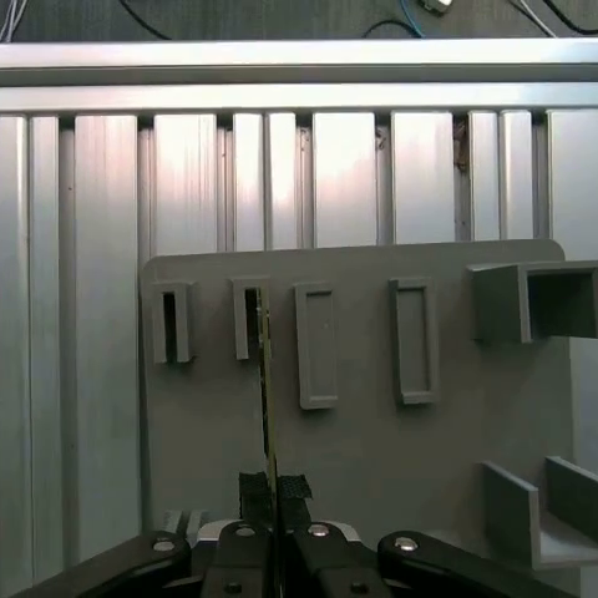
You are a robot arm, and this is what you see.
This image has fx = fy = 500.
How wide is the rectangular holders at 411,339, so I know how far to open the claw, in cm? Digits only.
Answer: 2.0
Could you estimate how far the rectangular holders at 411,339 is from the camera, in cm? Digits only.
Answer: 22.9
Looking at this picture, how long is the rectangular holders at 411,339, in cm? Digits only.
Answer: 5.7
